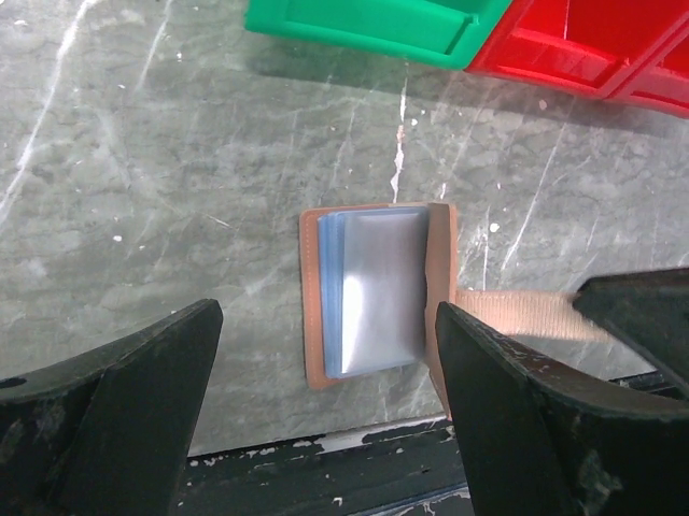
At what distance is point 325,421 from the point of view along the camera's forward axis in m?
0.26

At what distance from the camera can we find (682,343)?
15.4 cm

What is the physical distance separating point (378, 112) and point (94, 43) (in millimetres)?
143

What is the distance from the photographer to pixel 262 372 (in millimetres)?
237

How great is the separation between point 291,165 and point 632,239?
1.048 feet

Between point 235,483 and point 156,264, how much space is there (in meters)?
0.13

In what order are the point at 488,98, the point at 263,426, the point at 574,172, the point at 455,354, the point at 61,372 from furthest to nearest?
the point at 574,172, the point at 488,98, the point at 263,426, the point at 455,354, the point at 61,372

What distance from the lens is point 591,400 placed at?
68 millimetres

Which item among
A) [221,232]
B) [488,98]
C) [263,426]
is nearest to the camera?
[221,232]

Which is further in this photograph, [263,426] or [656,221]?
[656,221]

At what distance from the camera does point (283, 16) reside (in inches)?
7.03

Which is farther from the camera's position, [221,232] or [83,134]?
[221,232]

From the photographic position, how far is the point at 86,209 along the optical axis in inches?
7.40

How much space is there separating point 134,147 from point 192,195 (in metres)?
0.03

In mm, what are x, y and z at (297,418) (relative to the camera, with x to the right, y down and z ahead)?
(-27, 95, 251)

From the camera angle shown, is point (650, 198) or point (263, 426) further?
point (650, 198)

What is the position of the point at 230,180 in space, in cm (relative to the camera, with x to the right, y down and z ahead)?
(-5.7, -4.1, 21.3)

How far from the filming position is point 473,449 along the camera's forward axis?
110 mm

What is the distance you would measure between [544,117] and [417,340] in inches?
7.23

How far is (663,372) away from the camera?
0.527ft

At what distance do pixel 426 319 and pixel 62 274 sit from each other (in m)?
0.20

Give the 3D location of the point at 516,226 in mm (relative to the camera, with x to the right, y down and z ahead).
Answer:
(125, -25, 304)

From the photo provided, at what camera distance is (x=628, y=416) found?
56 millimetres
